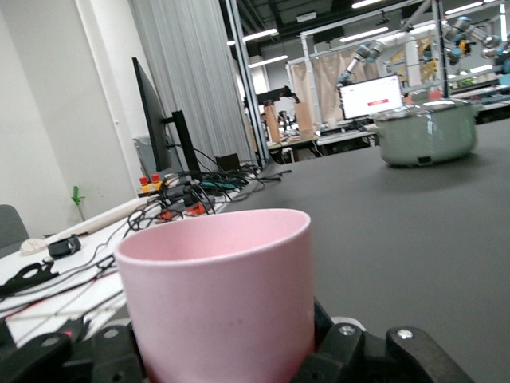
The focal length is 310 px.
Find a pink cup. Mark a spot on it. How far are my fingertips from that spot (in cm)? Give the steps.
Where the fingertips would meet: pixel (238, 311), depth: about 16.4 cm
Pink cup: pixel (218, 286), depth: about 8.1 cm
Ahead = object depth - fingertip depth = 8.1 - 16.4 = -8.3 cm
Right of the fingertips: about 0.0 cm
Down from the fingertips: about -3.8 cm
Distance = sqrt(ahead^2 + right^2 + down^2) = sqrt((-8.3)^2 + 0.0^2 + (-3.8)^2) = 9.1 cm
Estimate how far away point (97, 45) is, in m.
2.186
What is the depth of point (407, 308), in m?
0.286
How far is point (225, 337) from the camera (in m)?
0.085
